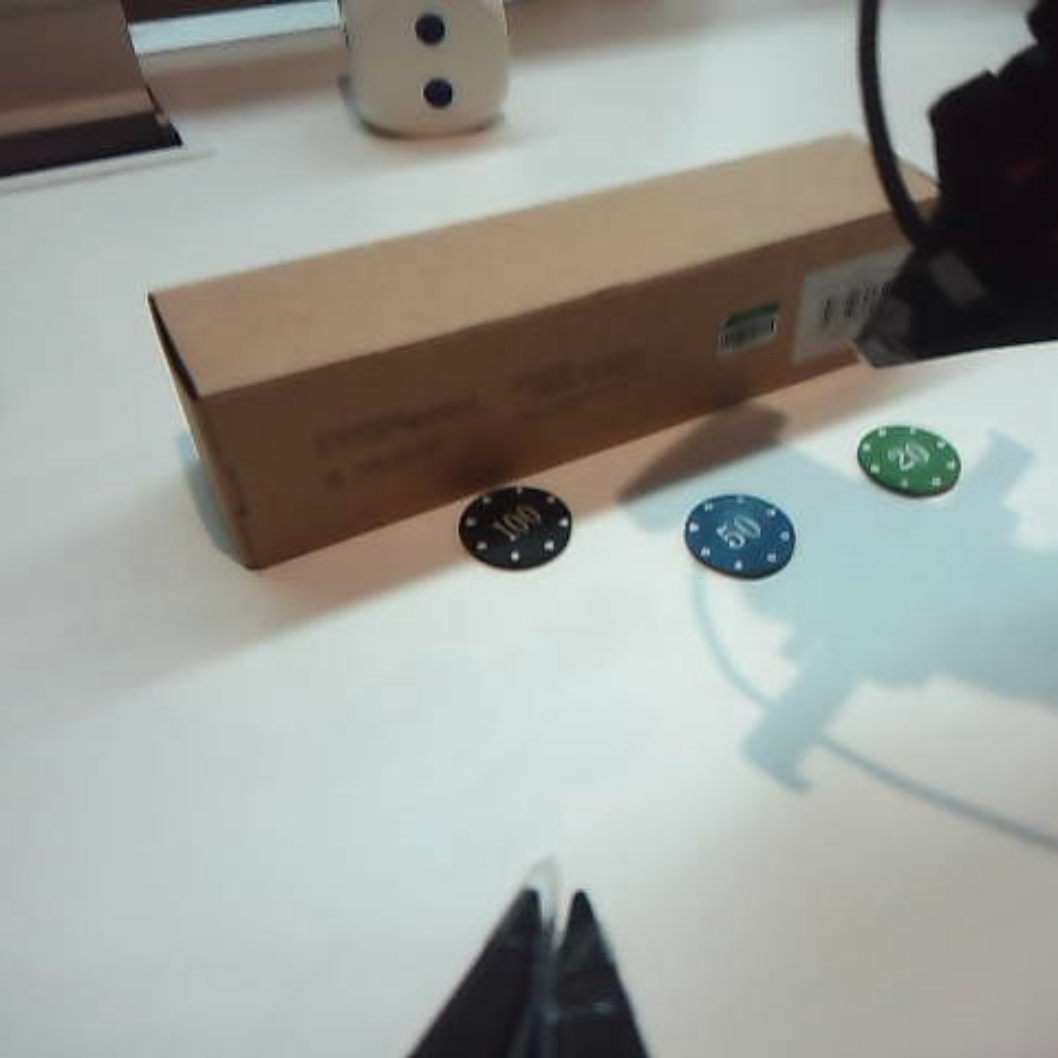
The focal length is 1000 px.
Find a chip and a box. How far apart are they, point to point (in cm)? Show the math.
Chip: pixel (739, 534), depth: about 34.6 cm
Box: pixel (375, 384), depth: about 30.7 cm
Gap across the image: about 12.4 cm
Depth gap = 34.6 - 30.7 = 3.9 cm
Straight-line distance = sqrt(gap across the image^2 + depth gap^2) = sqrt(12.4^2 + 3.9^2) = 13.0 cm
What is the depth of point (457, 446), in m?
0.339
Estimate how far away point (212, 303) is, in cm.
31.4
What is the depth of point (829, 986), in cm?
24.2
